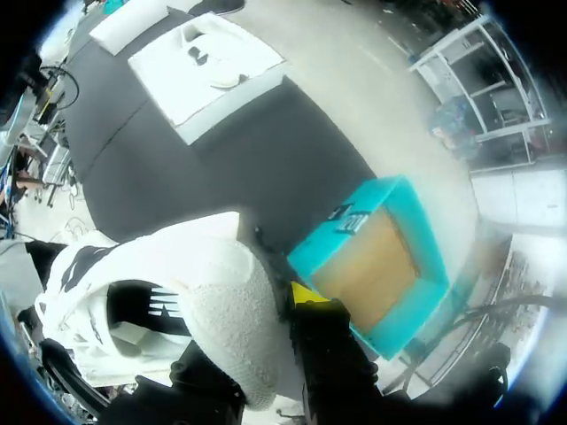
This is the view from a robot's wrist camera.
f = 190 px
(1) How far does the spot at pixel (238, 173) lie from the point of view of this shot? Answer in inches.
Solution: About 16.2in.
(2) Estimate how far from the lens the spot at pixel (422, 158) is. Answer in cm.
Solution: About 48.9cm.
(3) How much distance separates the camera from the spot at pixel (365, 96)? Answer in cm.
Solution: About 45.2cm.
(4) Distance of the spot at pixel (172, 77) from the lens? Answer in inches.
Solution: About 14.8in.
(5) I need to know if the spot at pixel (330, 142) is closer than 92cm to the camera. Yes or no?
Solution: Yes.
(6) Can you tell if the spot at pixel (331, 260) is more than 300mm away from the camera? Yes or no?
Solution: Yes.
